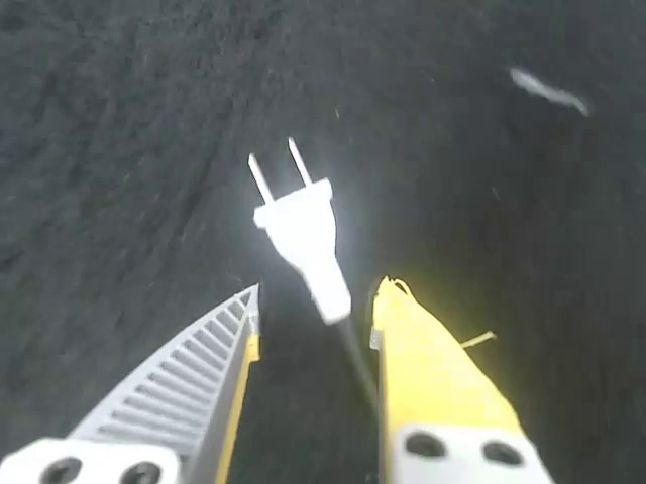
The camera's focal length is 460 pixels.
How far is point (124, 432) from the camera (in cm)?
7.7
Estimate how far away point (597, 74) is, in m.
0.145
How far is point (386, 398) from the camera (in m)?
0.086
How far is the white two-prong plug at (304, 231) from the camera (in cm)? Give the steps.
Actual size ≈ 2.0 cm
Endpoints: (270, 238), (335, 226)
Apparent size = √((335 - 270)² + (238 - 226)²) = 66 px
Distance from the camera = focal length · actual size / apparent size = 460 · 2.0 / 66 = 13.9 cm
